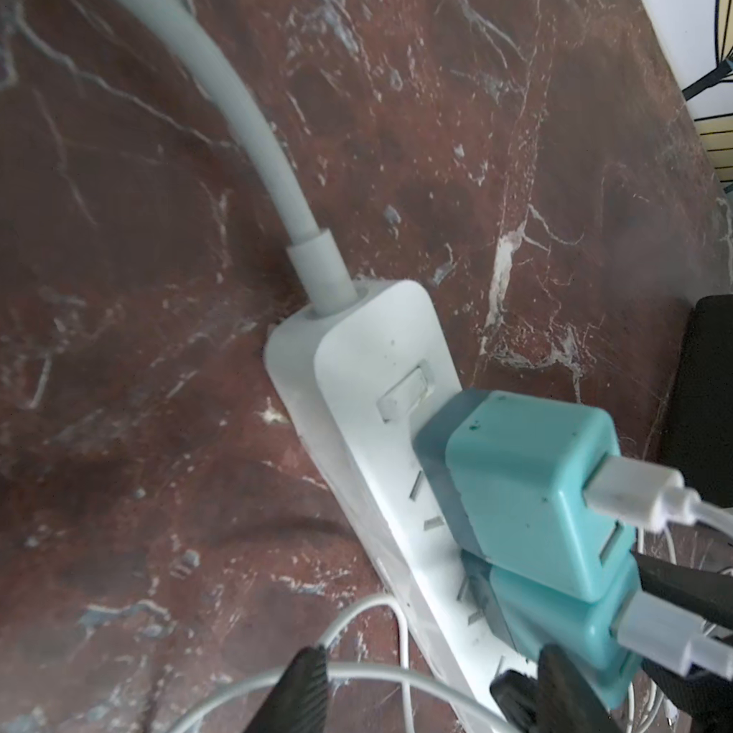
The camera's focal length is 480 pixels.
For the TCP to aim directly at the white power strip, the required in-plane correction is sixteen millimetres left and forty millimetres up.
